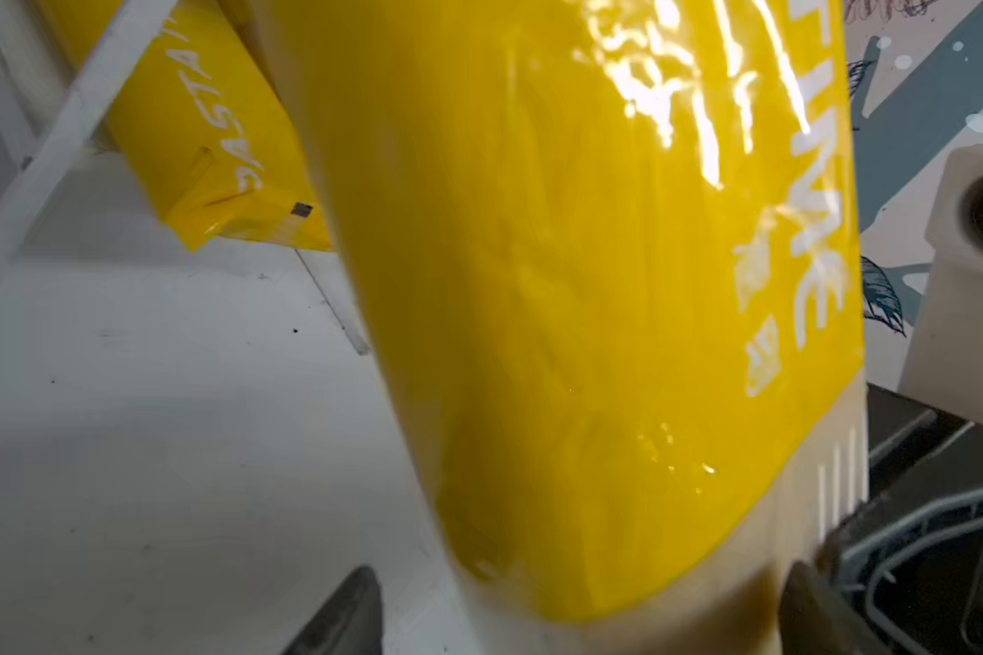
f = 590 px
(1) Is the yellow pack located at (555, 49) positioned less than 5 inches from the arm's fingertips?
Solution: yes
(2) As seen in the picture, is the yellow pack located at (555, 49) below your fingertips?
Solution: no
